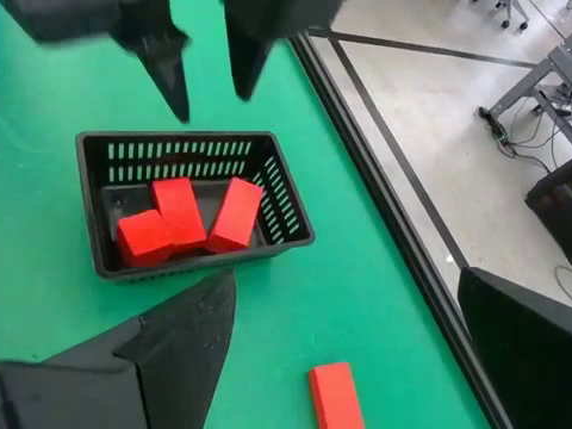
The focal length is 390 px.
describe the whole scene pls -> A black plastic basket with slotted sides sits on a green work surface with three red blocks inside, and one more red block lies outside it near the bottom of the frame. Dark gripper parts show at the top and bottom edges. Past the table's black edge there's a pale floor with dark lines, some cables and furniture legs.
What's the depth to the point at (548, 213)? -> roughly 2.02 meters
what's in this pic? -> A wrist or gripper camera view of a green tabletop with a black slotted basket holding red blocks, plus another red block on the table.
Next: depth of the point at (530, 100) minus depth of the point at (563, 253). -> roughly 0.69 meters
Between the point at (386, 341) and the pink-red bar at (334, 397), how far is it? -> roughly 0.09 meters
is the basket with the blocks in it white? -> No, it's black.
